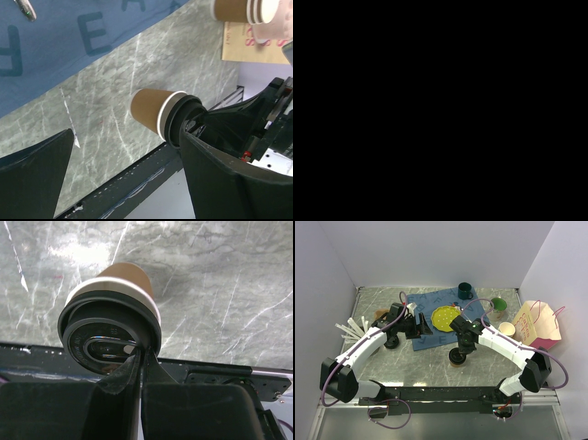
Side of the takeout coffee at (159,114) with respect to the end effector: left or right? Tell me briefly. Right, I think.
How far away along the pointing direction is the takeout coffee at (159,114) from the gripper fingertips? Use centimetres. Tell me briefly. Estimated 10.6 cm.
